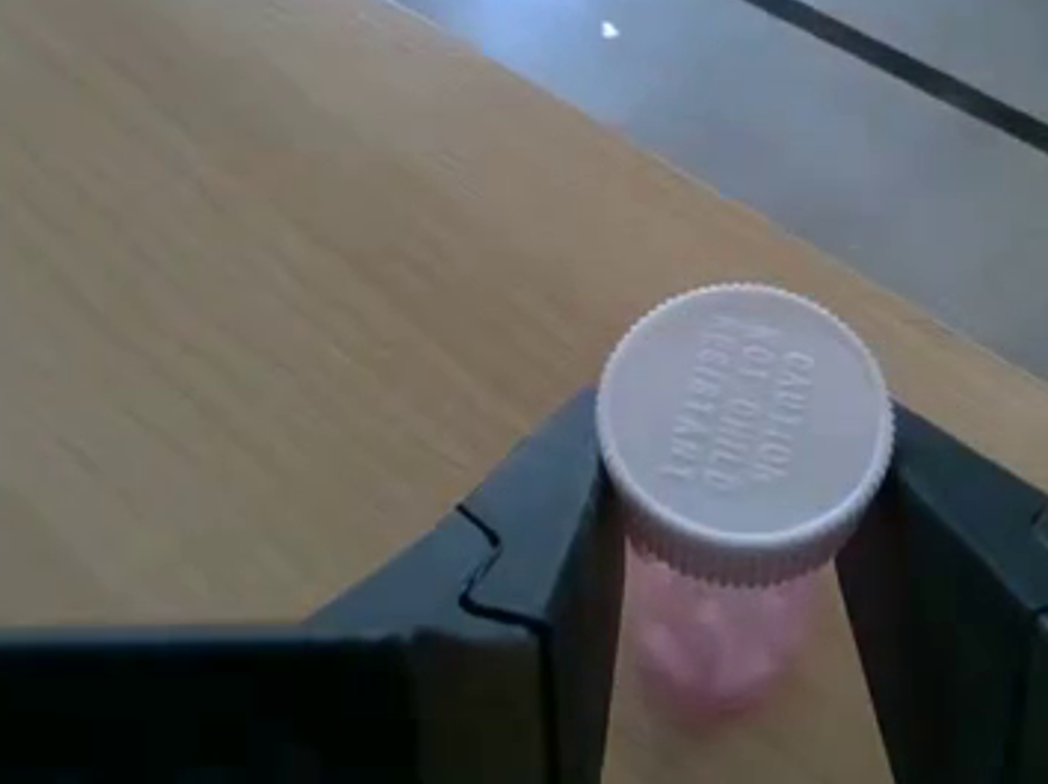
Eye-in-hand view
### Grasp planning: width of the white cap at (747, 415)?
2.6 cm.

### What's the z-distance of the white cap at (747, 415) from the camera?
8.5 cm.

